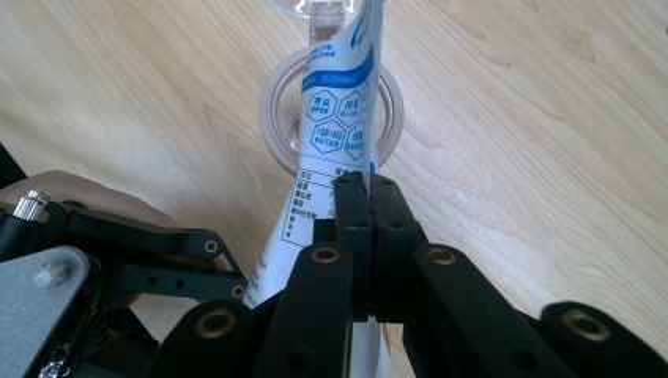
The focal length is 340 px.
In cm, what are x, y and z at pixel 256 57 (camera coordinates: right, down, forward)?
(-6.3, -11.0, 28.3)

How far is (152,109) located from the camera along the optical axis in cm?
27.2

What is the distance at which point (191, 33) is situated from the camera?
282 mm

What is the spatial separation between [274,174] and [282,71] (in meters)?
0.101

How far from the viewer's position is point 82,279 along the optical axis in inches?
4.41

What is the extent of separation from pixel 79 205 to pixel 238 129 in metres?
0.153

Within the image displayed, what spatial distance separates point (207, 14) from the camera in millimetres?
285

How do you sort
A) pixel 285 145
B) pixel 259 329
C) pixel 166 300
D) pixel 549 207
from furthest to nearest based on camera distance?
pixel 549 207
pixel 166 300
pixel 285 145
pixel 259 329

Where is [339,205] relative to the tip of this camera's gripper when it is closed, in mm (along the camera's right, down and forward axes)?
(-7, -4, -19)

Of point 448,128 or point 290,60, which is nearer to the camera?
point 290,60

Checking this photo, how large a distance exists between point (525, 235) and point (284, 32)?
10.20 inches

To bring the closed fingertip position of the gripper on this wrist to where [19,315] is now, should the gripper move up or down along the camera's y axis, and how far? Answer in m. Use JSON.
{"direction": "down", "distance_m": 0.030}

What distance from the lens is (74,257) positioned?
0.111 meters

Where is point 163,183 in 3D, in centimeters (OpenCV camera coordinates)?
(-13.2, -0.5, 26.5)

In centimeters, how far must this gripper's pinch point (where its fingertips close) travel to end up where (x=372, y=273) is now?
3.0

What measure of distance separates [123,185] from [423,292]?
0.266 metres

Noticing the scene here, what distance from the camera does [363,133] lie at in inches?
5.30

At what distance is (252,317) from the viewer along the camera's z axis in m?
0.059

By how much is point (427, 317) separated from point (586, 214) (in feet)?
0.930

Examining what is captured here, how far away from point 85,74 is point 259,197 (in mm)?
173

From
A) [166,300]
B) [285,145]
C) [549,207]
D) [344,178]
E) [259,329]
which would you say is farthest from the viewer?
[549,207]

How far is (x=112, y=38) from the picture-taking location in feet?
0.914

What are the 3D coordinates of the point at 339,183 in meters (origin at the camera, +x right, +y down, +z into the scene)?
(0.002, -0.002, 0.115)

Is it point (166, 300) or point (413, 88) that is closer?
point (166, 300)

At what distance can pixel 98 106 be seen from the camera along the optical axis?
27.0 centimetres

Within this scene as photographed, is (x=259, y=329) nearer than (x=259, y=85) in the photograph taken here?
Yes

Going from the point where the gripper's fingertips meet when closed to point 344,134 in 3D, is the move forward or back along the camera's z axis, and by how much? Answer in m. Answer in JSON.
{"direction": "forward", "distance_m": 0.025}
